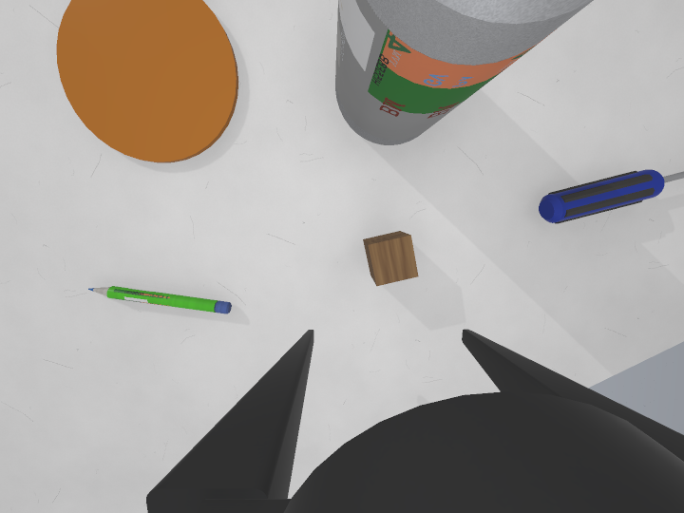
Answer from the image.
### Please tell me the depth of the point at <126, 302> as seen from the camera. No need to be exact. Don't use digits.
seven inches

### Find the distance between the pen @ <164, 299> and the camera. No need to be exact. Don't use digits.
seven inches

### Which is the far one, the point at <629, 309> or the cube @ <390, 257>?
the point at <629, 309>

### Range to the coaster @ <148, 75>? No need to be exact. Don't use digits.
six inches

